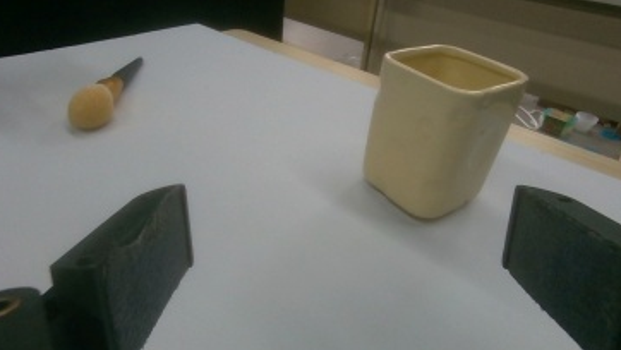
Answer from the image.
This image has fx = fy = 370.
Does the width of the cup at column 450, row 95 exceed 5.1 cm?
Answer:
yep
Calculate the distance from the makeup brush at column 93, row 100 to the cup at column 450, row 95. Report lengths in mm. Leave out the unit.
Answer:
314
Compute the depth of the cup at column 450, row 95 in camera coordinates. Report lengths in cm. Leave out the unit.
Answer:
22.8
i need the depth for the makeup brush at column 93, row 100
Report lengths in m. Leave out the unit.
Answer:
0.348
